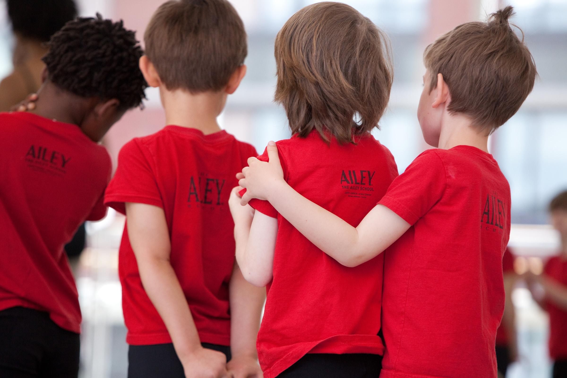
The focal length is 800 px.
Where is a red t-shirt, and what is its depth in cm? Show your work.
Location: (193, 229)
Endpoints: (169, 341), (183, 128)
Apparent span = sqrt((183 - 169)^2 + (341 - 128)^2) = 213 px
Actual span: about 36.0 cm
Distance = focal length * actual span / apparent span = 800 * 36.0 / 213 = 135.2 cm
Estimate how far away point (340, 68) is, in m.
1.176
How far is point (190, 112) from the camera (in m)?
1.399
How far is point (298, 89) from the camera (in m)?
1.198
